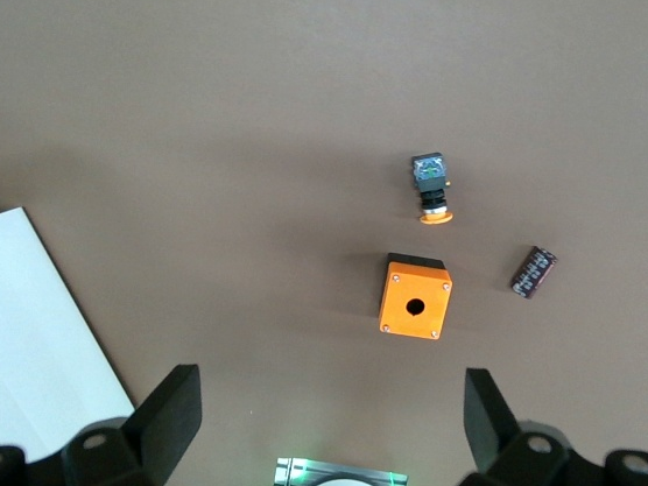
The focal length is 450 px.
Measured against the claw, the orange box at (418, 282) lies right.
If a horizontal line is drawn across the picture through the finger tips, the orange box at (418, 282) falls above it.
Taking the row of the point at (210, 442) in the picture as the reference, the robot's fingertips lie above it.
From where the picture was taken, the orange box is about 516 millimetres away.
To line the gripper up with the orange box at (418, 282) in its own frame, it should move 74 millimetres right and 58 millimetres down.
